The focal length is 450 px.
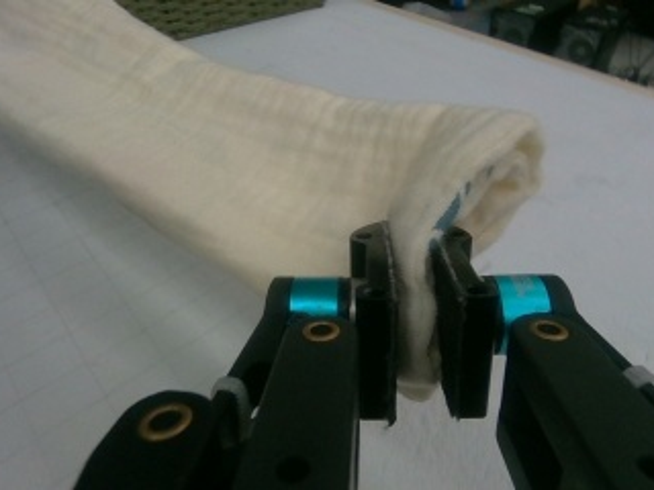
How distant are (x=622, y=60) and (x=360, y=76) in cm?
227.5

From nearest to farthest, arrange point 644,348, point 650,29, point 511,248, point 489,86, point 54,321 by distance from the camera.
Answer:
point 644,348, point 54,321, point 511,248, point 489,86, point 650,29

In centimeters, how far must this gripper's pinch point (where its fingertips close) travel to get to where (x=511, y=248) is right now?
13.7

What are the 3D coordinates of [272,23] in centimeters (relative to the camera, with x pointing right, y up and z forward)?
(-5.8, 24.1, 48.7)

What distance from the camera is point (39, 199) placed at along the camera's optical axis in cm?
26.6

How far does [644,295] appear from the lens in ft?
0.65

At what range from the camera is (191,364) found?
183 millimetres

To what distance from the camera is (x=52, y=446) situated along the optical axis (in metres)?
0.16

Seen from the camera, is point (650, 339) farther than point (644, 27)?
No

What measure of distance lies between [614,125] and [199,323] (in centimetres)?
31.8

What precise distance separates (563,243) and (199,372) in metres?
0.19

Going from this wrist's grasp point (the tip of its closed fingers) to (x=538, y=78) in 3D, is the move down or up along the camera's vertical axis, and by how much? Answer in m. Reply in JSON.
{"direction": "up", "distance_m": 0.154}

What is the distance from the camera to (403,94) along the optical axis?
356 mm

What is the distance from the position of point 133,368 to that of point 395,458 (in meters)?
0.11

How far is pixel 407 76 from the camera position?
0.38 m

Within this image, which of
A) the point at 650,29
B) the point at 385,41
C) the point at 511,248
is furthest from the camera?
the point at 650,29

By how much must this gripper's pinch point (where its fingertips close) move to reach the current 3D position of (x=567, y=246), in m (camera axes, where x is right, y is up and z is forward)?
(0.108, 0.006, 0.112)

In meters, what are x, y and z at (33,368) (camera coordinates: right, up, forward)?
(-0.116, -0.049, 0.184)

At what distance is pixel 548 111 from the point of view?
1.086 ft

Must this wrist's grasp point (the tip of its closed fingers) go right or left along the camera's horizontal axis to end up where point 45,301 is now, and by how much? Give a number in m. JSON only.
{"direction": "left", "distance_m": 0.144}

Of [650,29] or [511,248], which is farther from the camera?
[650,29]

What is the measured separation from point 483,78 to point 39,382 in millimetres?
375

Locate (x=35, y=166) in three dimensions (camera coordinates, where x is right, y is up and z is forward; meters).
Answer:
(-0.181, 0.049, 0.290)

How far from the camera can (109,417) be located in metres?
0.17

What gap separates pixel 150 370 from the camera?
0.18 m

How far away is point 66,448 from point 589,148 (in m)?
0.33

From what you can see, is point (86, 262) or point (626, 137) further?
point (626, 137)
